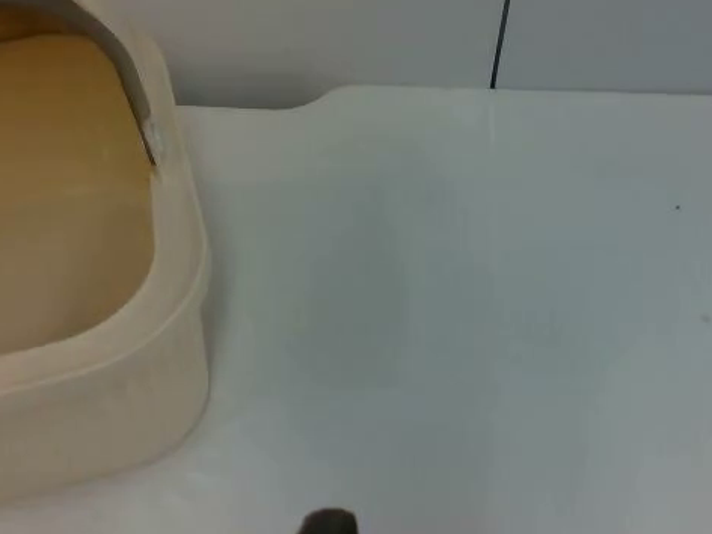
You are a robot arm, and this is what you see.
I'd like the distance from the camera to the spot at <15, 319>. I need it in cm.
Around 58.4 centimetres.
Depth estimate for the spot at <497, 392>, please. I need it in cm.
Around 55.9 centimetres.
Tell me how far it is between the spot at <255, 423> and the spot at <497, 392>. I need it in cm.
Around 14.8 centimetres.
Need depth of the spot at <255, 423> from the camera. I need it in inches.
Around 21.5 inches.
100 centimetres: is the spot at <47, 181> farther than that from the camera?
No.
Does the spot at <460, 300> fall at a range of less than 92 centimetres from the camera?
Yes.
